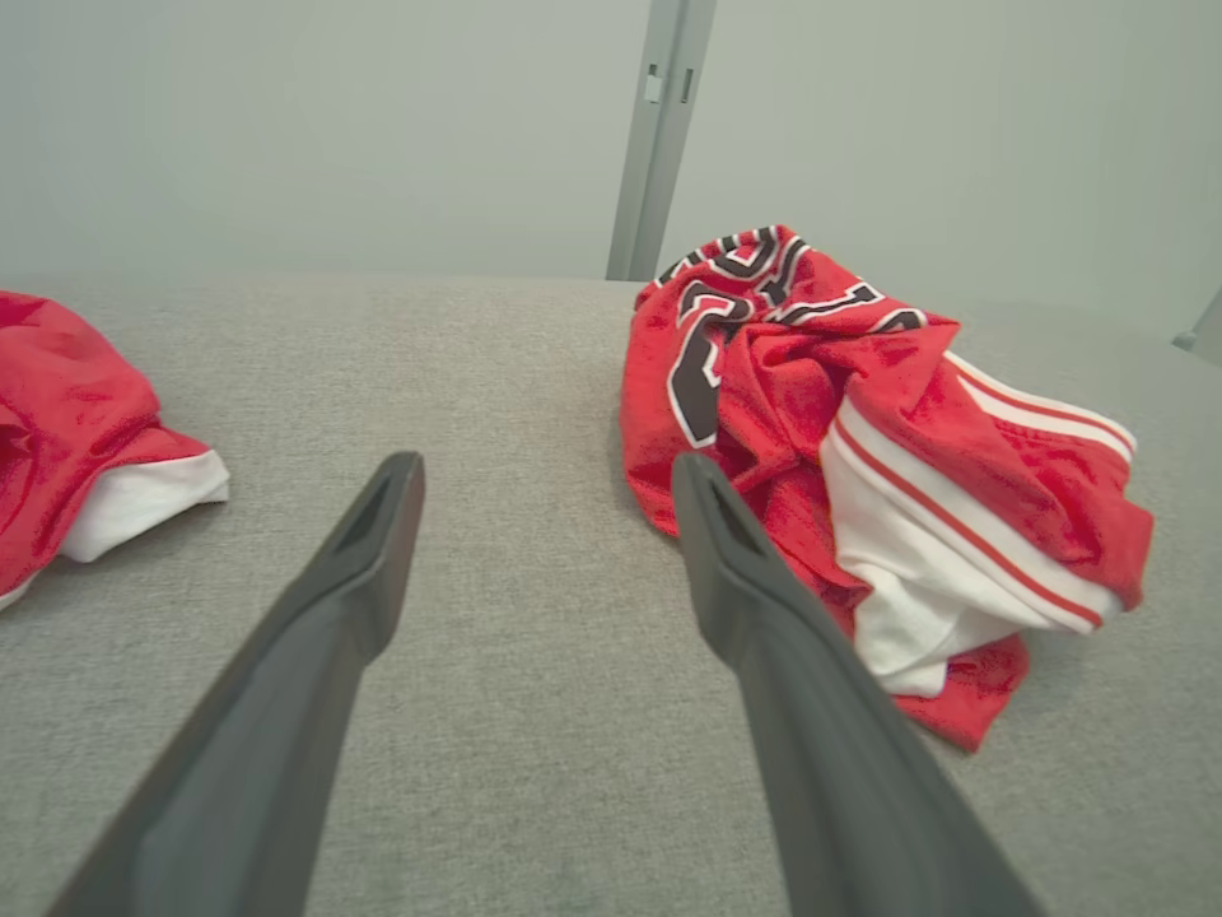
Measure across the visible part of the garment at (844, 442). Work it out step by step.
Physical size ~ 18.8 cm
Endpoints: (642, 291), (1092, 629)
Size in pixels = sqrt((1092 - 642)**2 + (629 - 291)**2) = 563 px
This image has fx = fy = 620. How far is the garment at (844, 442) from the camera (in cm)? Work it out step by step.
Distance from the camera = focal length * physical size / size in pixels = 620 * 18.8 / 563 = 20.7 cm
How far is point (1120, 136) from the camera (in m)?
0.763
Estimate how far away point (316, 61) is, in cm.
55.8
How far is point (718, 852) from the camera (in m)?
0.163
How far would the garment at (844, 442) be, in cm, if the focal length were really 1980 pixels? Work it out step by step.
Distance from the camera = focal length * physical size / size in pixels = 1980 * 18.8 / 563 = 66.1 cm
